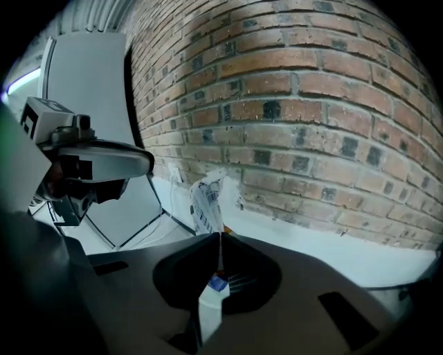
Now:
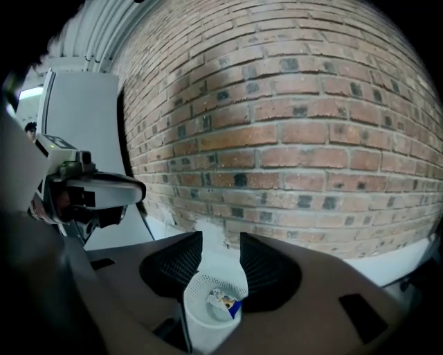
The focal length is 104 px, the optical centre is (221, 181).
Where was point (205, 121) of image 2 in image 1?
[228, 47]
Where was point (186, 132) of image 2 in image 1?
[203, 61]
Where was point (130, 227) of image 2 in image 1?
[134, 188]
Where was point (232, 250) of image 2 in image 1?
[246, 212]
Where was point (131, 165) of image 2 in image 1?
[138, 121]
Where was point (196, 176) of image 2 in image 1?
[211, 111]
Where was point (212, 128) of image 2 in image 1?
[237, 52]
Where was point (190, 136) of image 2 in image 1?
[207, 65]
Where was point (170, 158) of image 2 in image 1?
[181, 96]
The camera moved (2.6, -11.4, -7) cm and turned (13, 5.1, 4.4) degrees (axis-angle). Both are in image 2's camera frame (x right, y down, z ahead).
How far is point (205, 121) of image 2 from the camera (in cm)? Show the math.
Match in image 1: (228, 47)
Lens distortion: too large to triangulate
Estimated depth ≈ 29.1 cm
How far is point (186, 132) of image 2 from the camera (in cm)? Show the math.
Match in image 1: (203, 61)
Lens distortion: too large to triangulate
Estimated depth ≈ 33.3 cm
